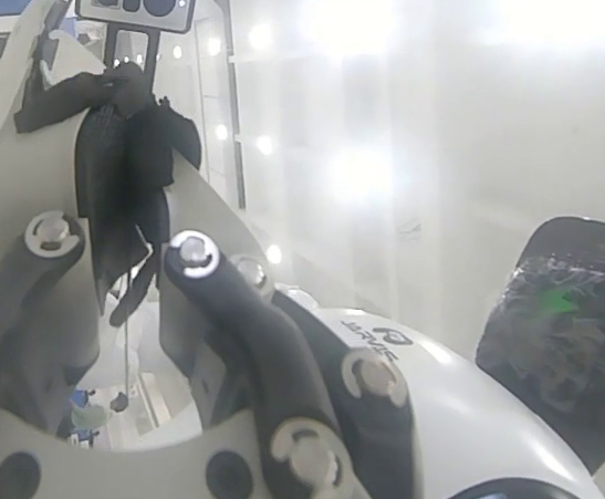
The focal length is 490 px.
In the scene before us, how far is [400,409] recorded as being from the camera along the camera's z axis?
0.09m

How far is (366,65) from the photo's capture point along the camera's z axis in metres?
4.60

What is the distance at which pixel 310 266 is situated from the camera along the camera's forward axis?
6.33 metres

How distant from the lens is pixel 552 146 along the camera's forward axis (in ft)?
11.85

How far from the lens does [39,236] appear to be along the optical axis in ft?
0.30

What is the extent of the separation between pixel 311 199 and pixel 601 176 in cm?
286.3

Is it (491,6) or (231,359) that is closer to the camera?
(231,359)

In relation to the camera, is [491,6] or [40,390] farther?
[491,6]

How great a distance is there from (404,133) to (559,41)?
1464mm

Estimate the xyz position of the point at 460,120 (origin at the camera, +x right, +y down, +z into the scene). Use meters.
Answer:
(1.076, -0.981, 4.009)

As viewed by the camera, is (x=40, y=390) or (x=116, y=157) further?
(x=116, y=157)

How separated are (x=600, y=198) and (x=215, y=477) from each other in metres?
3.85

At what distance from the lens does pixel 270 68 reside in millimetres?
5811

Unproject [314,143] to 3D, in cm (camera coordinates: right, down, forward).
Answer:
(11.0, -116.5, 556.9)

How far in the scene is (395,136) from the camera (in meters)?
4.59

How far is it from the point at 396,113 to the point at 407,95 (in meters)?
0.19

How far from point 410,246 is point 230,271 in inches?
192.42

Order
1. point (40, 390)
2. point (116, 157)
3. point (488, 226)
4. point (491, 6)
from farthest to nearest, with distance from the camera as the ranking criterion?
point (488, 226), point (491, 6), point (116, 157), point (40, 390)

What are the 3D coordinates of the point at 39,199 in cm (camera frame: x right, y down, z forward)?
(-6.6, -1.1, 11.5)

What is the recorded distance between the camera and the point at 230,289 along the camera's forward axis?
0.318ft

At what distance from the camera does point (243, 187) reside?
6845 millimetres

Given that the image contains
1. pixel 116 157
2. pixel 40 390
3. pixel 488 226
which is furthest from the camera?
pixel 488 226

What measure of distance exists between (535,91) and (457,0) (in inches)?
31.02
